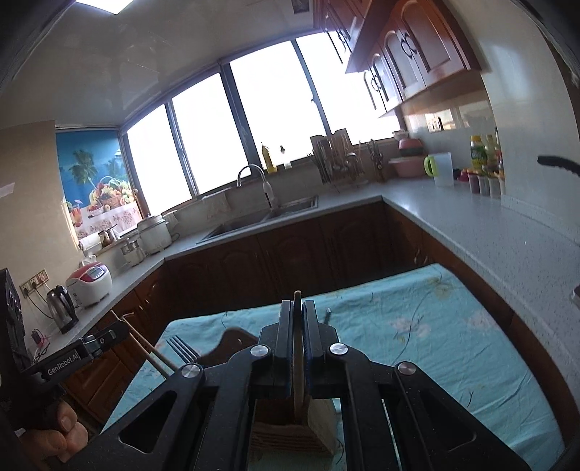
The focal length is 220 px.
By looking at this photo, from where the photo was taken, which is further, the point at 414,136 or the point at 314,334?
the point at 414,136

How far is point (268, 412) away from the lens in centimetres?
16.7

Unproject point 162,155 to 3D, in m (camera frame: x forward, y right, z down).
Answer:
(1.790, -1.312, -0.918)

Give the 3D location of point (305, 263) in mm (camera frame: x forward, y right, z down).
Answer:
(1251, 57, 82)

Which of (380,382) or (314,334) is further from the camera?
(314,334)

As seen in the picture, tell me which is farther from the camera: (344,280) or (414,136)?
(414,136)

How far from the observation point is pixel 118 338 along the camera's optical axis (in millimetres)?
147

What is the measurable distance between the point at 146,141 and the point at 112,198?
0.685 meters

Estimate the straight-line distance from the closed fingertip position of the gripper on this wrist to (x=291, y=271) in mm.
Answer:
1155

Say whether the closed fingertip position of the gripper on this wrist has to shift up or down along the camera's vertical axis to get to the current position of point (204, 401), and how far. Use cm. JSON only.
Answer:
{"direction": "down", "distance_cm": 1.7}

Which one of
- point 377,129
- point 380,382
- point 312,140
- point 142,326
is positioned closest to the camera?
point 380,382

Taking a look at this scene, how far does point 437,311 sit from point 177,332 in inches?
25.03

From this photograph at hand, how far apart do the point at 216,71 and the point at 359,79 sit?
1.242 meters

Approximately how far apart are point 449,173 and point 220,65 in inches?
78.22

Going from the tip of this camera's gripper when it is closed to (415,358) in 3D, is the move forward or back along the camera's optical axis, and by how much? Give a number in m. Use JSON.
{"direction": "forward", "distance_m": 0.145}

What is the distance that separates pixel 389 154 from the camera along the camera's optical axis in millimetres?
1343

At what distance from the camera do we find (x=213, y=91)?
1550 mm

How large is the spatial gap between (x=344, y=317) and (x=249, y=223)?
1.190m

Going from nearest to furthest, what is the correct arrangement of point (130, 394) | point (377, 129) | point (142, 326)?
point (130, 394), point (142, 326), point (377, 129)

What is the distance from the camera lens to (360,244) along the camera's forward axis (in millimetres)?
1171

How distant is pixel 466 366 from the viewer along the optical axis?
0.705 feet

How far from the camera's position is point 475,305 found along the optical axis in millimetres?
305

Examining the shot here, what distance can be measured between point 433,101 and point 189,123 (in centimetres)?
196.0

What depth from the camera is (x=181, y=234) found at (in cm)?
184.7

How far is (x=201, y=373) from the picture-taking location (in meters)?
0.064

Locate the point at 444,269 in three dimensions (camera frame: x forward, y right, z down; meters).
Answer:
(0.436, 0.350, 0.048)

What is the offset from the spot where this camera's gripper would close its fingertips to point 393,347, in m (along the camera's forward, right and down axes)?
(0.184, 0.159, 0.124)
